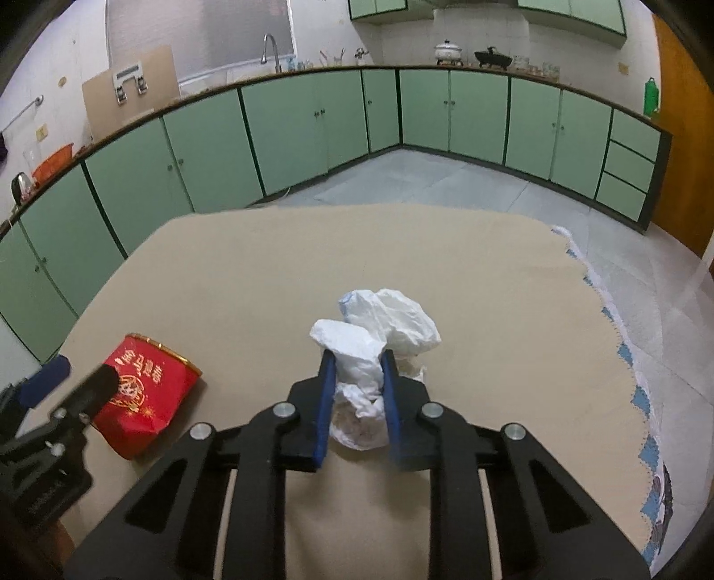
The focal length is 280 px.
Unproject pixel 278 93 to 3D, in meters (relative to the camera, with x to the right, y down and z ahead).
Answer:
(-0.446, -1.106, 1.172)

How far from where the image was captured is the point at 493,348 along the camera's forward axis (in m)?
0.143

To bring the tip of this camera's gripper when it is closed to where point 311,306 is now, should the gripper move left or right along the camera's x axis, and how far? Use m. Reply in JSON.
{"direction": "left", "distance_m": 0.033}

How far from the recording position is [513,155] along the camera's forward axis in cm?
151.5

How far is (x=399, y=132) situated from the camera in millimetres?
2042

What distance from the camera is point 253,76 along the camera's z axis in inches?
47.18

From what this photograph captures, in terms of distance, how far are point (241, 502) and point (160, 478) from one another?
0.085 feet

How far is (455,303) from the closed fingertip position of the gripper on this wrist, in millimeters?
82

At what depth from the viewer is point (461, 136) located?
1710mm

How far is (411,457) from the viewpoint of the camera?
63 millimetres

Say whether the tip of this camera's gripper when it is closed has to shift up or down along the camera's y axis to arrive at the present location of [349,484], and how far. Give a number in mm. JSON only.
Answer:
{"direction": "down", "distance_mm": 51}

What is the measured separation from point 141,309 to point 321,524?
0.801ft

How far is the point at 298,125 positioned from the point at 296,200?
1.546 feet

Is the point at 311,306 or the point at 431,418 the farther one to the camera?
the point at 311,306

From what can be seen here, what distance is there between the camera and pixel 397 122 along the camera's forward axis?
77.81 inches

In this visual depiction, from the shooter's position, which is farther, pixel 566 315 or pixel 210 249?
pixel 210 249

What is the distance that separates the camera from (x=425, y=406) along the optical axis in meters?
0.078

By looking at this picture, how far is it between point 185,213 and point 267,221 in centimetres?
122.7

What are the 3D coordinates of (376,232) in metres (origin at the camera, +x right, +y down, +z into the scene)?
(0.016, -0.054, 0.243)

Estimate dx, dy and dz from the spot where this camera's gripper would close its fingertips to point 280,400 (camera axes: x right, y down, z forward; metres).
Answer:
(-0.044, 0.023, 0.007)

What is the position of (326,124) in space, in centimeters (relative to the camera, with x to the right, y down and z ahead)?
(-20.5, -107.2, 150.5)

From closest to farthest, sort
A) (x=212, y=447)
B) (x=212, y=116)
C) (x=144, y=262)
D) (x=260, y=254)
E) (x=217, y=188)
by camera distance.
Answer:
(x=212, y=447) → (x=260, y=254) → (x=144, y=262) → (x=212, y=116) → (x=217, y=188)

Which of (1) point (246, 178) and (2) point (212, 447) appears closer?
(2) point (212, 447)

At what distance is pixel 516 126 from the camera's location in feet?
4.475

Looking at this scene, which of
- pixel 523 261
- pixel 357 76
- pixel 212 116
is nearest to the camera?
pixel 523 261

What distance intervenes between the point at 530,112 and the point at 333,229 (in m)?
1.869

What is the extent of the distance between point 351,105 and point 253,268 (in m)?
1.845
